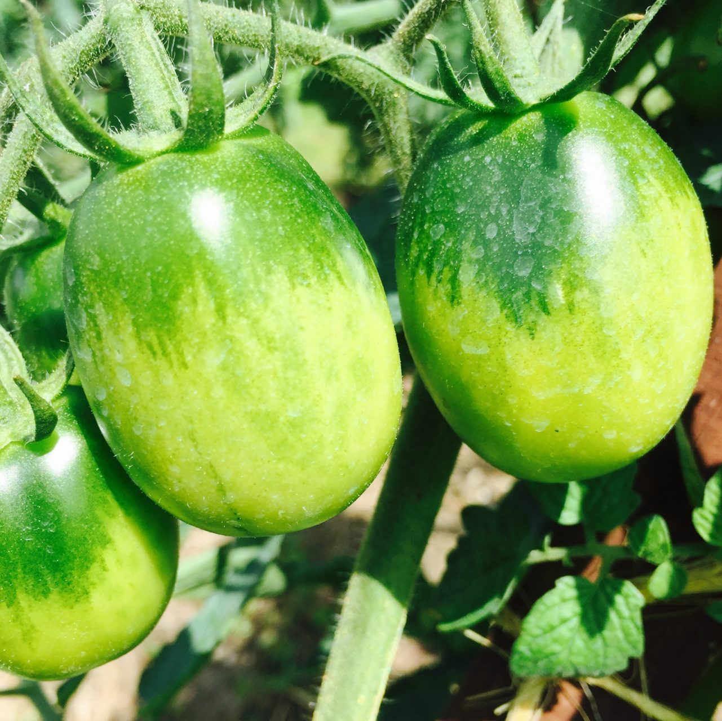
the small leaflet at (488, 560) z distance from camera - 0.20 m
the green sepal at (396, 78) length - 0.02 m
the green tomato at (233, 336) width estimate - 0.04 m
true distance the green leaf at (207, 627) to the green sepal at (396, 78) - 0.13 m
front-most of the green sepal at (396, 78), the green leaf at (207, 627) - the green sepal
